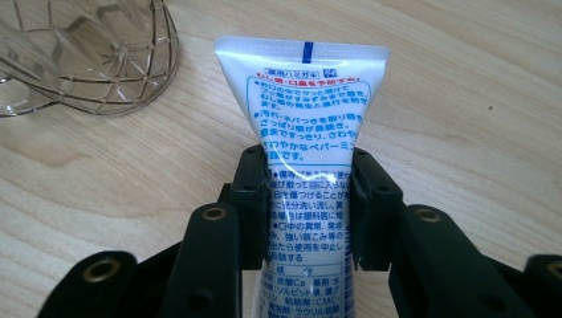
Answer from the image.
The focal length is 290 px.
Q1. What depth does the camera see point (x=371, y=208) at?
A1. 7.4 centimeters

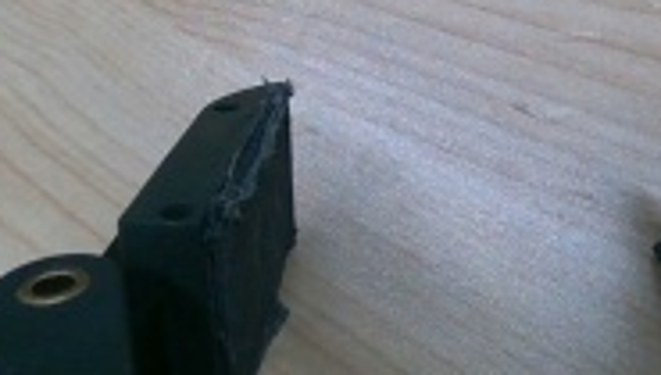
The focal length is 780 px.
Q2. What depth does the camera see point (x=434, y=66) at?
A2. 12.1 centimeters

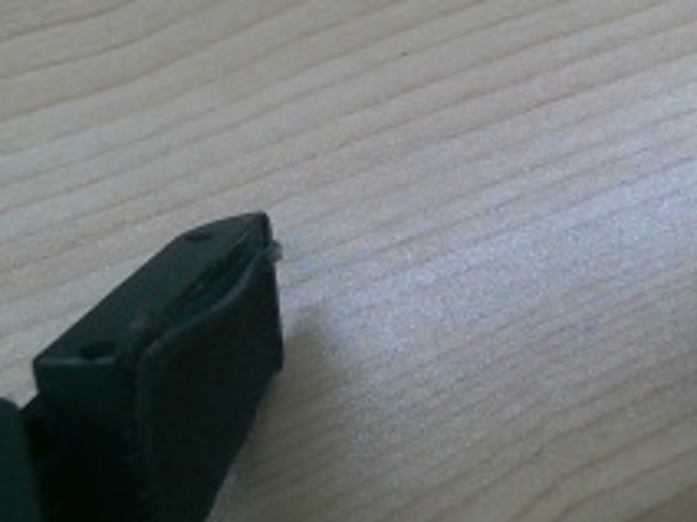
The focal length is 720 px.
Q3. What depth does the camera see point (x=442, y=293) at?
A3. 11.4 centimeters

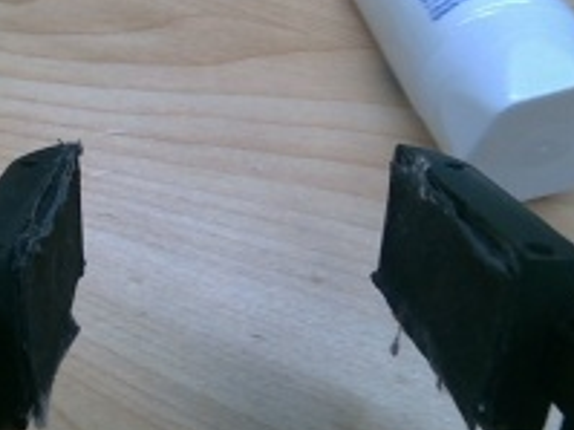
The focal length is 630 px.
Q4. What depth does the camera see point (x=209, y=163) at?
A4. 16.6 centimeters

